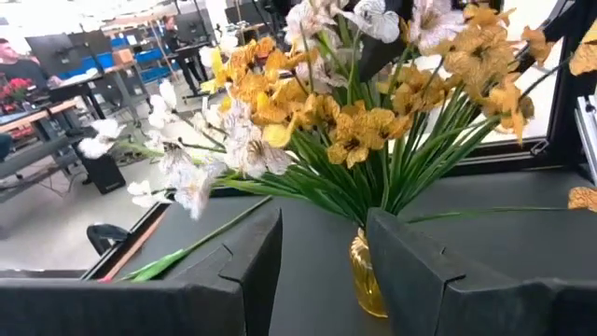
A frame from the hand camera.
Point (x=370, y=168) appears at a camera distance of 0.7 ft.
Point (x=581, y=259) sits 1.1 ft from the camera.
The camera is separated from point (x=36, y=171) by 10.8 ft.
The distance from the camera to point (x=29, y=81) is 10.5 ft.
